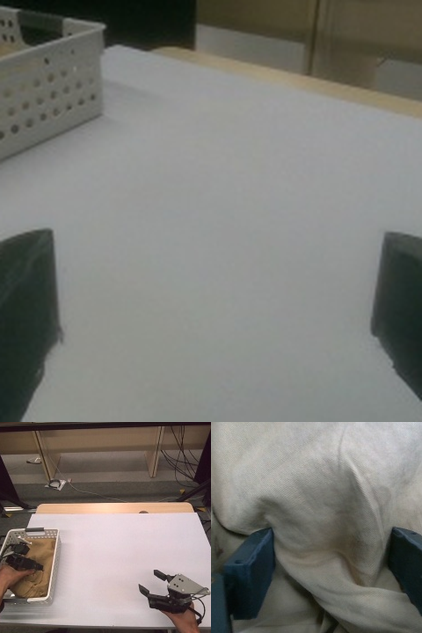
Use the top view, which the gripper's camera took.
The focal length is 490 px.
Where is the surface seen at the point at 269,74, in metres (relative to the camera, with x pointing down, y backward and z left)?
(-0.177, -0.647, -0.074)

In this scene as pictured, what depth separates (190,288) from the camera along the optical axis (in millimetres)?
275

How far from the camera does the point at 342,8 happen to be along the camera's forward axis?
171.3cm

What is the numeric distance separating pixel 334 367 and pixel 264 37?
1822mm

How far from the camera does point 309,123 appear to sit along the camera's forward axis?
1.515 feet

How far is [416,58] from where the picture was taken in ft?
5.51

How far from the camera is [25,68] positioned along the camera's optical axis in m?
0.39

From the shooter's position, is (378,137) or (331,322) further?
(378,137)

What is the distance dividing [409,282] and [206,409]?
0.15m

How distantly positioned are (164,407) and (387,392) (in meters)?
0.10

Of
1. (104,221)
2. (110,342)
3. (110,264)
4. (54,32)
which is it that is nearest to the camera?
(110,342)

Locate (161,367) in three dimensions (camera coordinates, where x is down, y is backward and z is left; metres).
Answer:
(0.075, -0.230, 0.024)

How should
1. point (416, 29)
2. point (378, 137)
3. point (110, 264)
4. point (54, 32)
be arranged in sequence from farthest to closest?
point (416, 29)
point (54, 32)
point (378, 137)
point (110, 264)

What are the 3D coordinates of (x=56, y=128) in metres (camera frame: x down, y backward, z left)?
(-0.075, -0.433, 0.140)

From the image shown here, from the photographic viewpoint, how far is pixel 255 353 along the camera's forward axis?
23.8cm

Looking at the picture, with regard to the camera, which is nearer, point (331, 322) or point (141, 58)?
point (331, 322)

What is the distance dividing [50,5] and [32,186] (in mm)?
656

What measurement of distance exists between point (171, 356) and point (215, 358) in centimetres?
2.2

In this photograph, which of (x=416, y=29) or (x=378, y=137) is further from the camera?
(x=416, y=29)

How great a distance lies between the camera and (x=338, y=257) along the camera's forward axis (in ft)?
0.99

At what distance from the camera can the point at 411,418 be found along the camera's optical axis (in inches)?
8.32

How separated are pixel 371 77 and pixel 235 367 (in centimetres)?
173.9

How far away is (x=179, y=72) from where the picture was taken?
0.58m
